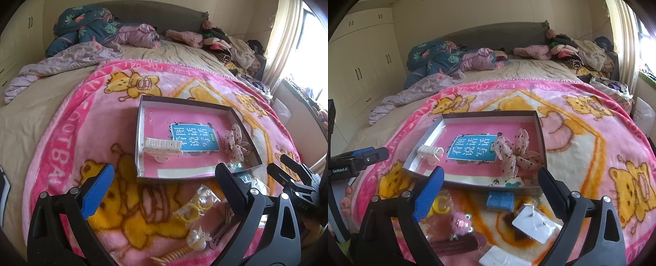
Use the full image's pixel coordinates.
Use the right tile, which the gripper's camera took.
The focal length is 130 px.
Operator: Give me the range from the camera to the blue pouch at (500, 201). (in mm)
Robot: 175 mm.
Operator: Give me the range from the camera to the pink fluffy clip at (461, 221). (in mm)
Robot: 149 mm.
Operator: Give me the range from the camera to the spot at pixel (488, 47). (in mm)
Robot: 1571 mm.
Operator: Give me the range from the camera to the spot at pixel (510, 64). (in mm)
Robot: 1168 mm.
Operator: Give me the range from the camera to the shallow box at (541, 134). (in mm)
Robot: 262 mm.
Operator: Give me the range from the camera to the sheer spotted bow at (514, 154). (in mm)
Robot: 250 mm.
